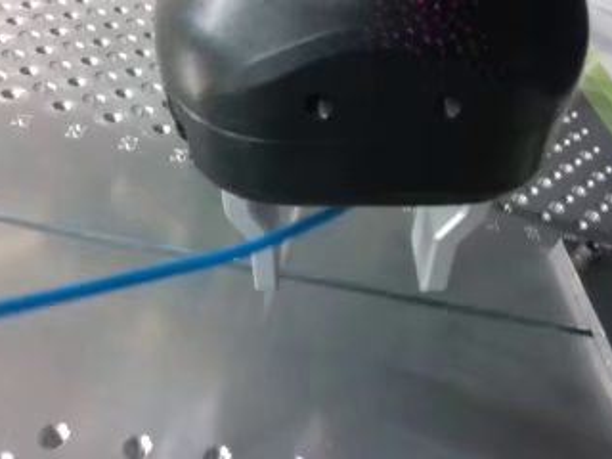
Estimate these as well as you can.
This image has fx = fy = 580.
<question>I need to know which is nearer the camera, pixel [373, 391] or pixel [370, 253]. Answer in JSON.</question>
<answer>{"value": "pixel [373, 391]"}</answer>
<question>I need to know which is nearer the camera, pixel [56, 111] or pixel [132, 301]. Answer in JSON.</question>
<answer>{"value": "pixel [132, 301]"}</answer>
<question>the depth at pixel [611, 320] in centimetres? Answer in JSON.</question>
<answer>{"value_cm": 22.5}</answer>
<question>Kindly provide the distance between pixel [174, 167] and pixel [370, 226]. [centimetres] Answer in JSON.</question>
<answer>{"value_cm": 8.1}</answer>
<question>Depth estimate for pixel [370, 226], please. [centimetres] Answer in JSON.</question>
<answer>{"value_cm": 23.6}</answer>
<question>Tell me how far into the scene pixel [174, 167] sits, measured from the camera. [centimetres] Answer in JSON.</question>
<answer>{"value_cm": 23.0}</answer>
